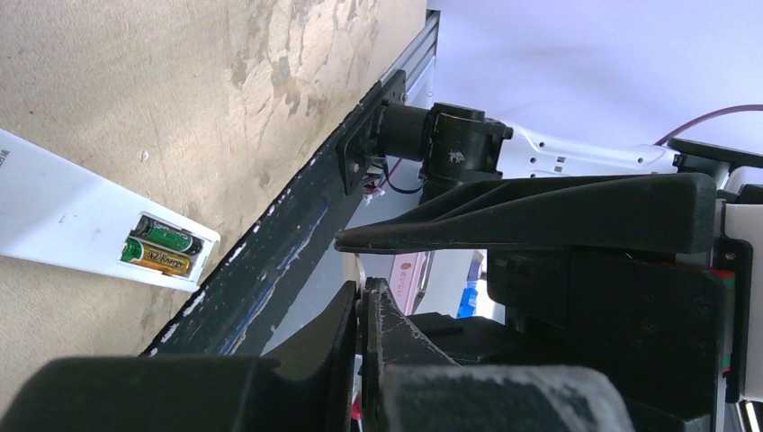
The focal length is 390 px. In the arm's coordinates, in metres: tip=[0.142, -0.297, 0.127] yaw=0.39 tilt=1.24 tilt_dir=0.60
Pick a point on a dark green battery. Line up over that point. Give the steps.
Dark green battery: pixel (152, 229)
Where the gripper would land: (366, 282)
Gap right in the image ≈ -0.001 m
Gap up in the image ≈ -0.001 m
Image right, in the arm's axes = (cos(yaw), sin(yaw)) = (cos(0.39), sin(0.39)) = (0.925, 0.380)
Image up, in the arm's axes = (-sin(yaw), cos(yaw)) = (-0.380, 0.925)
Move = gap right × image right + gap up × image up = -0.001 × (0.925, 0.380) + (-0.001) × (-0.380, 0.925) = (-0.001, -0.001) m
Goal = tip + move = (0.142, -0.297) + (-0.001, -0.001) = (0.141, -0.298) m
Length of the move = √((-0.001)² + (-0.001)²) = 0.001 m
Lined up before moving (within 0.02 m)? 0.001 < 0.02, so yes
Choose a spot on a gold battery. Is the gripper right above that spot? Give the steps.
Gold battery: pixel (141, 254)
Where the gripper would land: (366, 282)
Gap right in the image ≈ -0.011 m
Gap up in the image ≈ -0.008 m, after correcting for the viewing angle (in raw pixels, the point is above the landing spot)
Image right, in the arm's axes = (cos(yaw), sin(yaw)) = (cos(0.39), sin(0.39)) = (0.925, 0.380)
Image up, in the arm's axes = (-sin(yaw), cos(yaw)) = (-0.380, 0.925)
Move = gap right × image right + gap up × image up = -0.011 × (0.925, 0.380) + (-0.008) × (-0.380, 0.925) = (-0.007, -0.012) m
Goal = tip + move = (0.142, -0.297) + (-0.007, -0.012) = (0.135, -0.309) m
Length of the move = √((-0.007)² + (-0.012)²) = 0.014 m
Lined up (within 0.02 m)? 0.014 < 0.02, so yes
